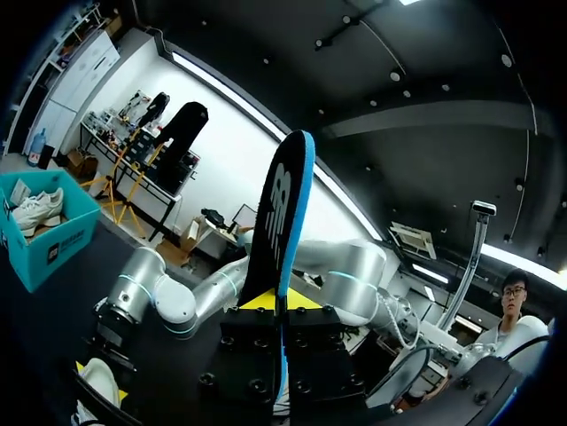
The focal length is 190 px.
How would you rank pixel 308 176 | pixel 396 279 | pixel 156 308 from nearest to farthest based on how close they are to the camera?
pixel 308 176 < pixel 156 308 < pixel 396 279

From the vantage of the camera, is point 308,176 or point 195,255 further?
point 195,255

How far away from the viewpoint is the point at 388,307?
1.357 feet

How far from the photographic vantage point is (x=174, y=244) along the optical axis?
2.272 m

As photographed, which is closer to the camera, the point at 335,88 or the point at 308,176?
the point at 308,176

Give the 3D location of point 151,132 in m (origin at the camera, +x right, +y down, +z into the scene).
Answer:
(-1.910, -1.238, 2.030)

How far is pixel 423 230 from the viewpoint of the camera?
8.786ft

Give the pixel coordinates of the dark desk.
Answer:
(53,306)

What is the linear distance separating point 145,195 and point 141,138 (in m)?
0.989

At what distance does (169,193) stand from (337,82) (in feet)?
9.293

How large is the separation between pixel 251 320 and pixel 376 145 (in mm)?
3352

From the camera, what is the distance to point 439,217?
2721 millimetres

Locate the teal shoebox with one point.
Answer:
(49, 244)

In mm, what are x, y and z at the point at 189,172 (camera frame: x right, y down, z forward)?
(-1312, -636, 2365)

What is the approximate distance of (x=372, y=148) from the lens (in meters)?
2.882

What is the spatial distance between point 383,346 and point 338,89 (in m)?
2.955

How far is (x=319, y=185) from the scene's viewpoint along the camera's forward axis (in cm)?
369.4

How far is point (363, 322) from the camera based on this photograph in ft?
1.130

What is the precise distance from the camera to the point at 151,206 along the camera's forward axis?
2562 millimetres

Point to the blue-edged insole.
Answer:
[285, 213]
